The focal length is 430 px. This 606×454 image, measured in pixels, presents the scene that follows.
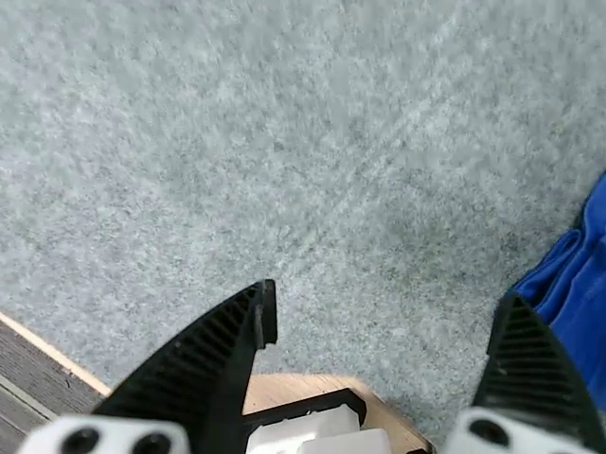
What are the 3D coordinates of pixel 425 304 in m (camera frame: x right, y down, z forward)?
(0.062, 0.038, 0.201)

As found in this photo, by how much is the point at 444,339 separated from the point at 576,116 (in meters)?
0.112

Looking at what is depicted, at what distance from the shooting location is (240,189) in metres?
0.192

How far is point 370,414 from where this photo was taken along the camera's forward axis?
216mm

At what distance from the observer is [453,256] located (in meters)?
0.195

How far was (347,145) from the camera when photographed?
0.184 metres

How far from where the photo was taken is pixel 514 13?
6.64 inches

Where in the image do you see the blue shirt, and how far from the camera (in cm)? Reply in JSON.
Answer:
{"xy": [582, 285], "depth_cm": 19.4}

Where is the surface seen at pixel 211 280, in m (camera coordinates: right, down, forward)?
(-0.038, 0.027, 0.204)

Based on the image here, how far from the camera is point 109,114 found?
18.6cm

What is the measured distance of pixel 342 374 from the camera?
212 mm

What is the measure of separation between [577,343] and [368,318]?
0.097 metres

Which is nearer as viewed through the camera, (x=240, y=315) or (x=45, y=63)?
(x=240, y=315)

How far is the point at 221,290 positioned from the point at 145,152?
72mm

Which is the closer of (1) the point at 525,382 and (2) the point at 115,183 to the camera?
(1) the point at 525,382

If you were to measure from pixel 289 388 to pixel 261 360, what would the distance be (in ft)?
0.069

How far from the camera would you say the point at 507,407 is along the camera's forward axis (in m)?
0.082
